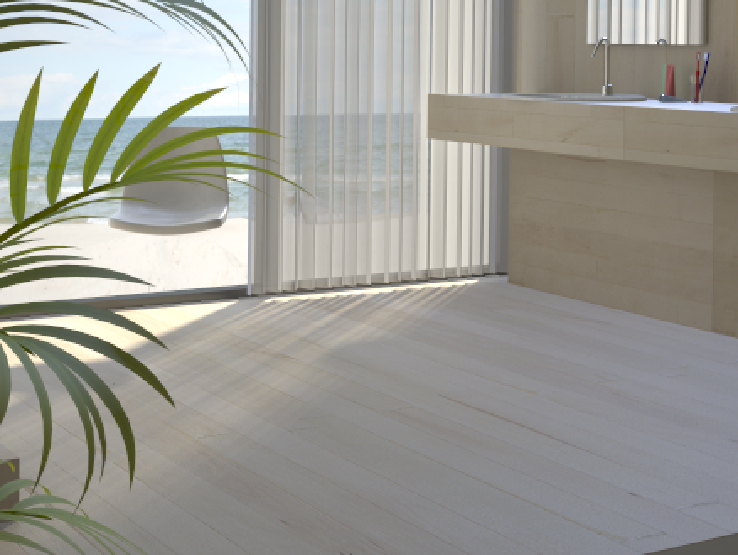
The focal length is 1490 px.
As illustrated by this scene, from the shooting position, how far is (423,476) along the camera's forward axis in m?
3.42

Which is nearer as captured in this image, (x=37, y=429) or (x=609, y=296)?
(x=37, y=429)

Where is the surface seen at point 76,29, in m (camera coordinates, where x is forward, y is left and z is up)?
(15.35, 3.01, 2.55)

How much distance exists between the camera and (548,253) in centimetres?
587

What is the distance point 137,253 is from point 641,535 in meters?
13.2

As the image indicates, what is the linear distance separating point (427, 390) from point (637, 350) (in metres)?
0.89

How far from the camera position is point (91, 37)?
1540 cm

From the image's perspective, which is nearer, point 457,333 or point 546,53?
point 457,333

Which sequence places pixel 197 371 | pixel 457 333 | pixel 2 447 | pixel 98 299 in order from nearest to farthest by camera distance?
pixel 2 447, pixel 197 371, pixel 457 333, pixel 98 299

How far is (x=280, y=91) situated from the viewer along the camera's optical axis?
5572 mm

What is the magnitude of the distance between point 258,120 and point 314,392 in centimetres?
162

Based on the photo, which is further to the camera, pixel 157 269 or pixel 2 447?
pixel 157 269

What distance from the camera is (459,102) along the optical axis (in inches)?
221

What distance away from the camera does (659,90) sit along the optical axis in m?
5.42

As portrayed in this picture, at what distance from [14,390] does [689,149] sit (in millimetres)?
2093

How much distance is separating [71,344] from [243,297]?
1.00 meters

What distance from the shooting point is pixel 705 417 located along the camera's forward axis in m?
3.95

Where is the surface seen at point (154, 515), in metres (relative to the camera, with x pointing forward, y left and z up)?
(3.16, 0.43, -0.47)

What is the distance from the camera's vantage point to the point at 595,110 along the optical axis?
16.1ft

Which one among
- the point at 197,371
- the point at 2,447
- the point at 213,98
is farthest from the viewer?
the point at 213,98

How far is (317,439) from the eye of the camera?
3736mm

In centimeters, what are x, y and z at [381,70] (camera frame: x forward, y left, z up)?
(579, -5, 81)

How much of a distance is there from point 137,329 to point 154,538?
1.73 m
